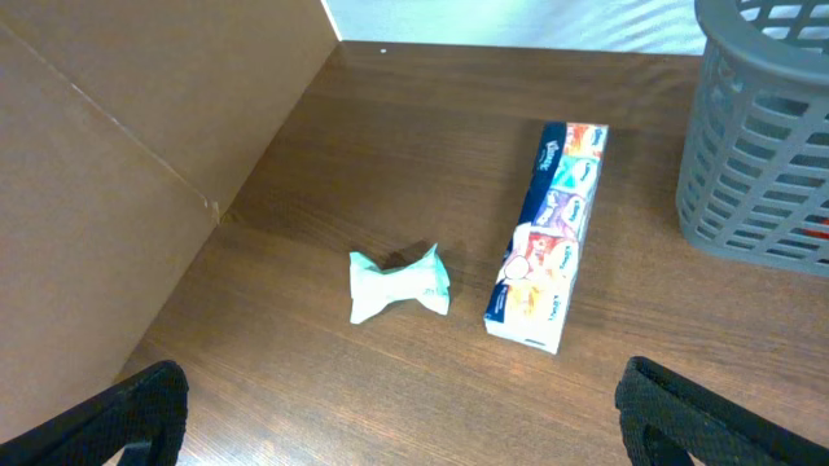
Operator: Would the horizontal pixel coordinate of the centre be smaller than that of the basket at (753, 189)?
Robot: yes
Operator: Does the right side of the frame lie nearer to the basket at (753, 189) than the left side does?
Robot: yes
